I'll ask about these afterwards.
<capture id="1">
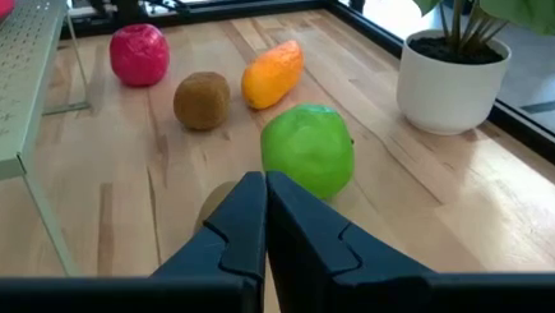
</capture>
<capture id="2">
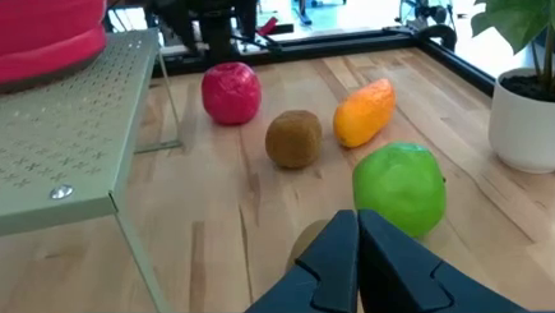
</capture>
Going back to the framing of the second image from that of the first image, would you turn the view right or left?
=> left
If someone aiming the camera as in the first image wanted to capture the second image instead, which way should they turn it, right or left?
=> left
